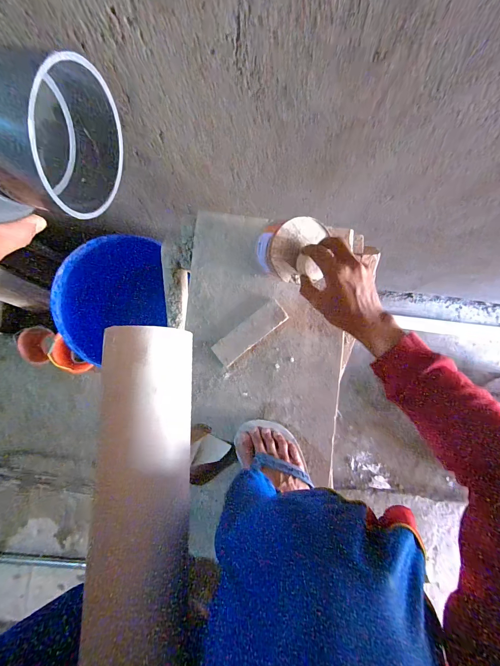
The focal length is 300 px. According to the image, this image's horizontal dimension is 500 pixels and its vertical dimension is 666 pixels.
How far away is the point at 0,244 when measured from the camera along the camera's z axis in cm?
22.5

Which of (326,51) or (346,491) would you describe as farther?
(346,491)

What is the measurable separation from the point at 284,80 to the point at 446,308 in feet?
8.208

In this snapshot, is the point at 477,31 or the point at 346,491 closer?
the point at 477,31

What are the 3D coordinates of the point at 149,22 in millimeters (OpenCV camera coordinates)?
(-168, -518, 498)

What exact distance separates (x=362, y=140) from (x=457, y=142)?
21.3 centimetres

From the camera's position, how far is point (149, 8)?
1.558 feet

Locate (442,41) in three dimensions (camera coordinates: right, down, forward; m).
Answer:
(0.305, -0.461, 0.471)

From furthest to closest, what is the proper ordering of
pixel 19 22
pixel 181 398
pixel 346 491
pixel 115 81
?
pixel 346 491 > pixel 115 81 > pixel 19 22 > pixel 181 398

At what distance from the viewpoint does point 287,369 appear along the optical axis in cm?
55.1

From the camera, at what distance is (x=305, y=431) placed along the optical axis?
1.814 feet

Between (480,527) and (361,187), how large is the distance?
0.884 m

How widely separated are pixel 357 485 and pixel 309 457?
7.075ft

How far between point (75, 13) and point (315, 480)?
0.904 meters

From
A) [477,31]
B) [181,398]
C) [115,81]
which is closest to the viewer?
[181,398]

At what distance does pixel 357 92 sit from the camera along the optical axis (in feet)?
1.905

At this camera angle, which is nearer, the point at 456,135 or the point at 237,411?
the point at 237,411

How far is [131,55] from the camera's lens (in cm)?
55.7

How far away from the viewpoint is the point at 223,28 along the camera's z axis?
491 millimetres

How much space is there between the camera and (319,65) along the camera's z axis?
53.0 centimetres

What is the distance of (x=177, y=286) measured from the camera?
614 mm

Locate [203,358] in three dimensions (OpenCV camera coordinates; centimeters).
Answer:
(-8.6, 4.8, 55.8)

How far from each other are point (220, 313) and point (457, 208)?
3.105 ft
